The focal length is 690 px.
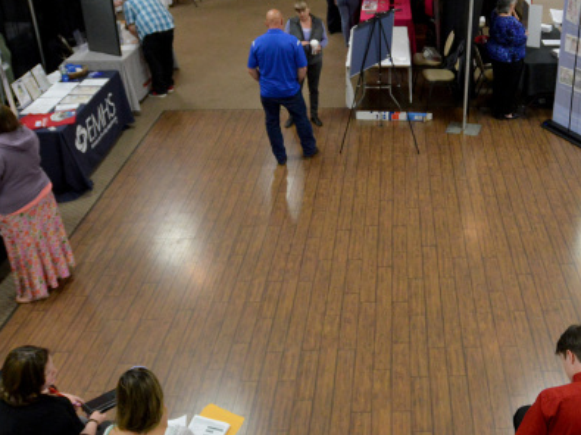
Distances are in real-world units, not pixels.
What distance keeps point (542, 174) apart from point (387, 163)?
145 cm

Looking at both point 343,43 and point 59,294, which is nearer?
point 59,294

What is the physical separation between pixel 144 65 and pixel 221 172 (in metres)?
2.50

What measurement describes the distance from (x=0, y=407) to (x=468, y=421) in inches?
87.7

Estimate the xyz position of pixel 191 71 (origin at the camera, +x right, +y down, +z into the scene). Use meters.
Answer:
(-1.25, -1.95, 9.23)

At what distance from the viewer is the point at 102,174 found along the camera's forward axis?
6.77m

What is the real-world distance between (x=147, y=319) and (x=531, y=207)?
3.14 m

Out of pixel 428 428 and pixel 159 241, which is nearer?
pixel 428 428

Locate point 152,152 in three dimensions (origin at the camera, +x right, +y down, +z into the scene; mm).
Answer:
(-1328, -674, 7097)

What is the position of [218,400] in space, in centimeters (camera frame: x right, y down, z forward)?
(-37, 100, 403)

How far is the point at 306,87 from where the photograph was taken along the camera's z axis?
770 centimetres

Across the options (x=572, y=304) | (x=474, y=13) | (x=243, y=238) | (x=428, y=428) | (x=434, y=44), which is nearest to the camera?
(x=428, y=428)

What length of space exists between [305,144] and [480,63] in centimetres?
251

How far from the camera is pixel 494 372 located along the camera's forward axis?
3993 millimetres

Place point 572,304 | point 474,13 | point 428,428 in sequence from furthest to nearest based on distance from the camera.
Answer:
point 474,13, point 572,304, point 428,428

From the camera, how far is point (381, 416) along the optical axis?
380 centimetres

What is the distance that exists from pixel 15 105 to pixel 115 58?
1.35 m

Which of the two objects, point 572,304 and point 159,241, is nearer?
point 572,304

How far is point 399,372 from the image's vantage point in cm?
409

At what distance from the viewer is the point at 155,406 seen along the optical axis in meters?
2.60

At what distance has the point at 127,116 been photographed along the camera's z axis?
767 centimetres

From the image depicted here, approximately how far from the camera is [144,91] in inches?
330

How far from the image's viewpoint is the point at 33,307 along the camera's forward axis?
505cm
